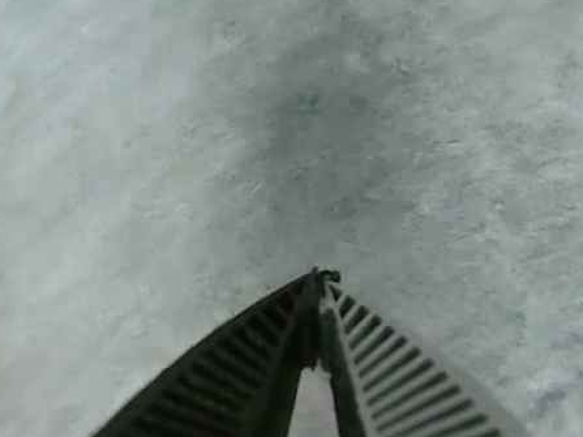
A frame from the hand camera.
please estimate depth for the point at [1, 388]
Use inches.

8.3in

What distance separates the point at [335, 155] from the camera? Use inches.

8.4in

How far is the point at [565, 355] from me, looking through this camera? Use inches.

7.2in

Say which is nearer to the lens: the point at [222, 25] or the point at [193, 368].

The point at [193, 368]

